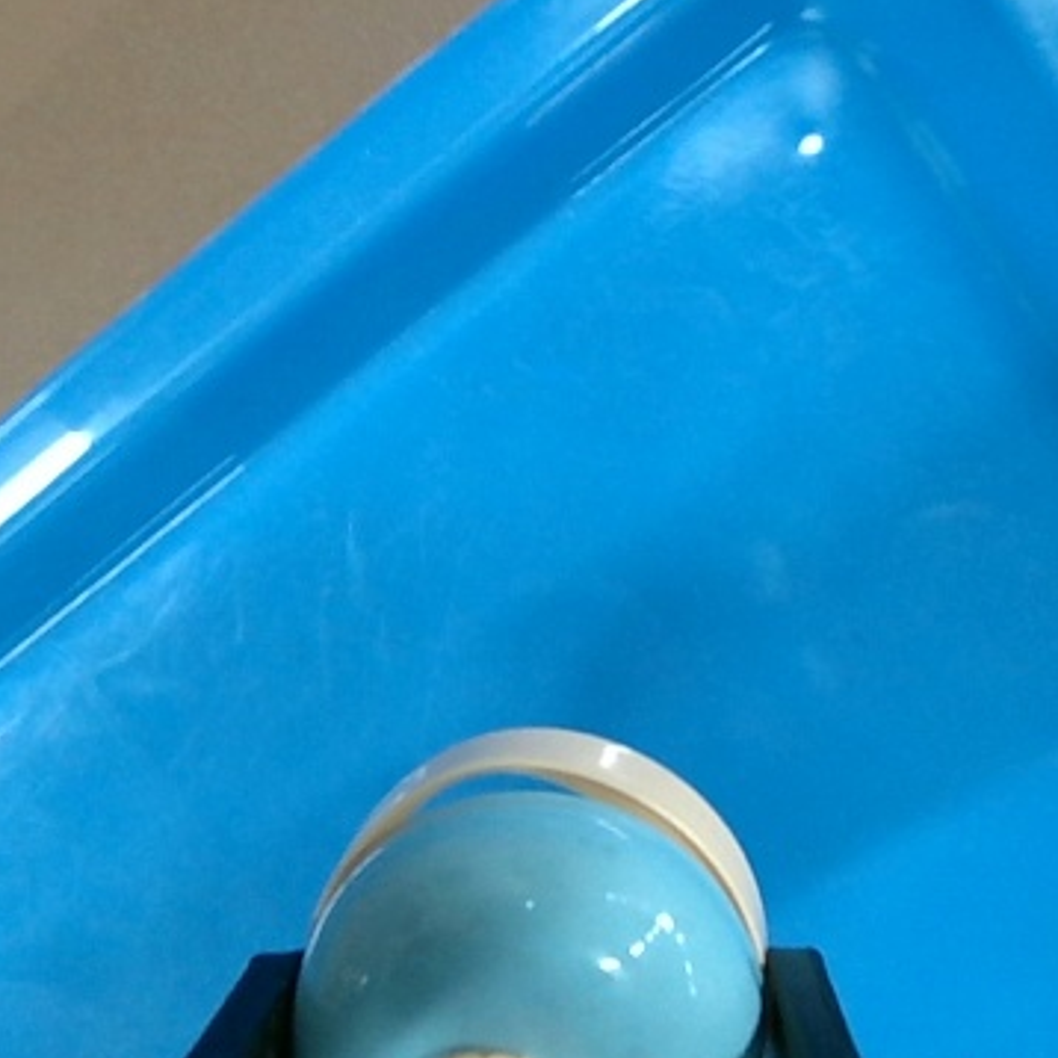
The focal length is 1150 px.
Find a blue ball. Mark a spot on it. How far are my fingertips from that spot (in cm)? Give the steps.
Where the fingertips would meet: pixel (534, 1000), depth ≈ 16.4 cm
Blue ball: pixel (533, 976), depth ≈ 12.0 cm
Ahead = object depth − fingertip depth = 12.0 − 16.4 = -4.4 cm
Right of the fingertips ≈ 0.3 cm
Down from the fingertips ≈ -1.8 cm
Total distance = √(ahead² + right² + down²) = √((-4.4)² + 0.3² + (-1.8)²) = 4.8 cm
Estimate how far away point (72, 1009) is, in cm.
22.0
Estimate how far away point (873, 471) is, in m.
0.198
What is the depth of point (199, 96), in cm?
18.6
